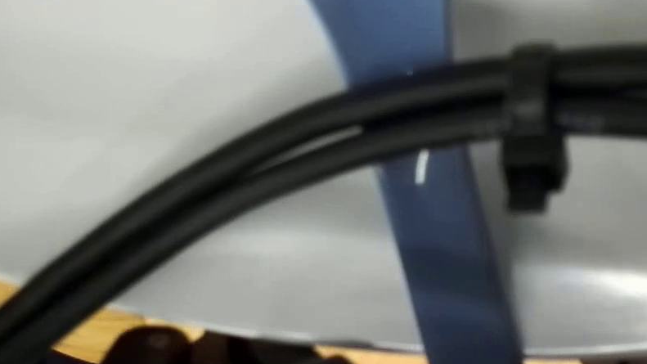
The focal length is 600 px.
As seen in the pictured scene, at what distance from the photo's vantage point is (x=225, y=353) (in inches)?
4.31

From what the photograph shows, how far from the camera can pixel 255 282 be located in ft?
0.316

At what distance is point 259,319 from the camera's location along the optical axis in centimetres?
9.7

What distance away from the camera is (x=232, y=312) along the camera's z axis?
0.097 m

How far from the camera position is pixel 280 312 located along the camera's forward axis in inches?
3.80

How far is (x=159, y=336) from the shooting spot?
11.5 cm

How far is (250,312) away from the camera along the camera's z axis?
0.318 feet

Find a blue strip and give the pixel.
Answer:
(456,262)
